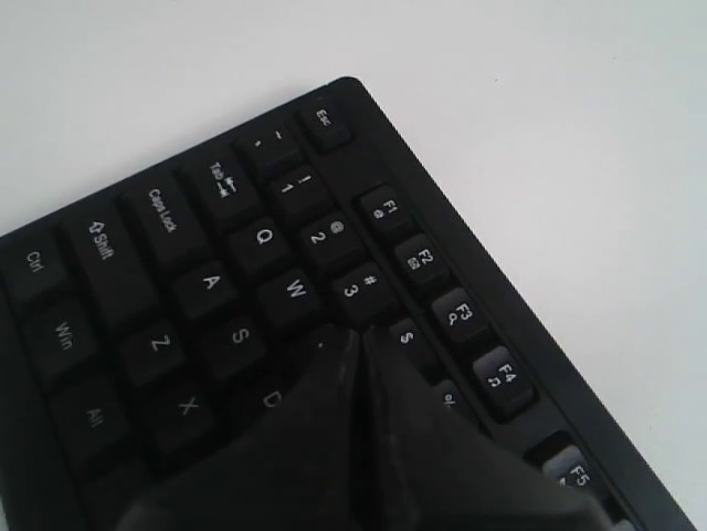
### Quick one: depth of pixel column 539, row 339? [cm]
14.9 cm.

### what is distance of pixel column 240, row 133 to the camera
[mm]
176 mm.

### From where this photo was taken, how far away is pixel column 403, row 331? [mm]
147 mm.

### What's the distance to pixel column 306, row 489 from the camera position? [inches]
2.2 in.

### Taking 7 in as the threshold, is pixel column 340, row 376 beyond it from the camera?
Nope.

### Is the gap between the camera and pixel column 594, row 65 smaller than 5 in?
Nope.

